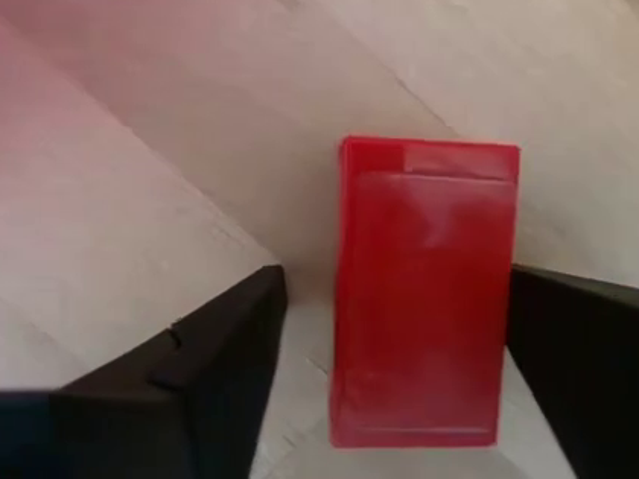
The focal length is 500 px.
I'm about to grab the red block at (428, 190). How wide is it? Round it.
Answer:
Approximately 3 cm.
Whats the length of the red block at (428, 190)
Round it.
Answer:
Approximately 6 cm.
